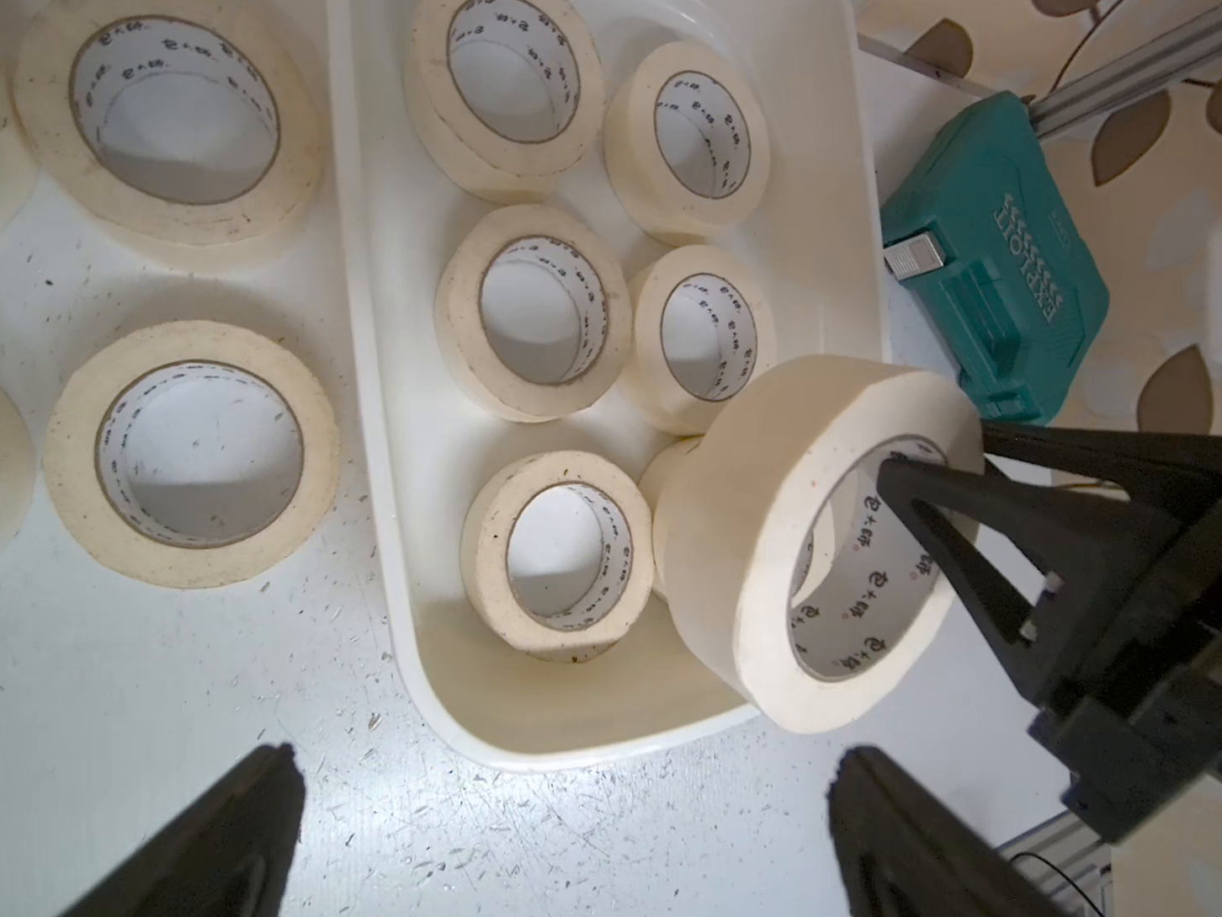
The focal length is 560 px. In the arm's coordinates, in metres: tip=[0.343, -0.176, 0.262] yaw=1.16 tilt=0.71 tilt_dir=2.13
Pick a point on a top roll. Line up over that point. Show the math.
Top roll: at (496, 6)
Spot straight below the gripper: (403, 621)
Error right in the image ≈ 0.051 m
Error up in the image ≈ 0.312 m
Image right, in the arm's axes = (cos(yaw), sin(yaw)) = (cos(1.16), sin(1.16)) = (0.399, 0.917)
Image up, in the arm's axes = (-sin(yaw), cos(yaw)) = (-0.917, 0.399)
Move = error right × image right + error up × image up = 0.051 × (0.399, 0.917) + 0.312 × (-0.917, 0.399) = (-0.266, 0.171) m
New position = tip + move = (0.343, -0.176) + (-0.266, 0.171) = (0.077, -0.005) m
Distance to move = √((-0.266)² + 0.171²) = 0.316 m
Lined up already (within 0.02 m)? 0.316 ≥ 0.02, so no
